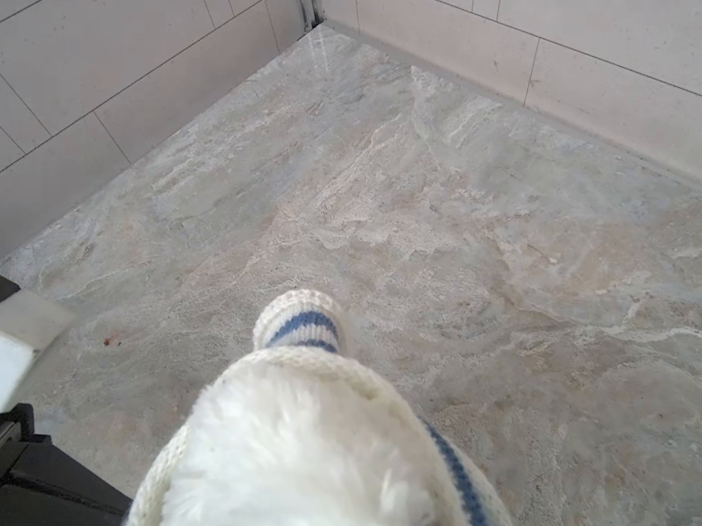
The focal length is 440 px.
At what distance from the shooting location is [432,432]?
0.309ft

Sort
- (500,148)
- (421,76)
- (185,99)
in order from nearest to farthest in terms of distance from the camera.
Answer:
(500,148) < (421,76) < (185,99)

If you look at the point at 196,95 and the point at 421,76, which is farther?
the point at 196,95

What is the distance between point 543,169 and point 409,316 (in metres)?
0.241

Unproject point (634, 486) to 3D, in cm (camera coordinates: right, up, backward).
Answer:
(22.6, -16.6, -33.0)

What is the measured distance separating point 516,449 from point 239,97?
0.573 meters

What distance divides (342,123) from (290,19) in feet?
0.931

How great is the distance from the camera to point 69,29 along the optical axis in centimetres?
57.2

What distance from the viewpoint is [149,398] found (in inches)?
17.04

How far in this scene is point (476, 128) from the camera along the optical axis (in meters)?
0.570

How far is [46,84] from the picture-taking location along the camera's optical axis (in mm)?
580

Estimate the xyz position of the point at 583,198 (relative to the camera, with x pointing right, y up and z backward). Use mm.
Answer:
(261, 66, -487)

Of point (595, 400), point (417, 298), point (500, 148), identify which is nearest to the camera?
point (595, 400)

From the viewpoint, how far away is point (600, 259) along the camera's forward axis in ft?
1.454

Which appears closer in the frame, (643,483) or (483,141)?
(643,483)

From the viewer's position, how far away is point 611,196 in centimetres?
48.3

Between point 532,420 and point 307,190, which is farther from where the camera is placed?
point 307,190

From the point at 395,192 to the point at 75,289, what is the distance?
38.1cm

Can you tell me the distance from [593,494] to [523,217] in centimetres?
26.7

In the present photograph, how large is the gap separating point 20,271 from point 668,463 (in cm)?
69.6

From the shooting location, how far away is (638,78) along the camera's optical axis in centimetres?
48.6

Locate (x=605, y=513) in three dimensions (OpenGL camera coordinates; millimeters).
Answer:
(199, -183, -324)

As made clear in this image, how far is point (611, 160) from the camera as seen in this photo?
51.0cm
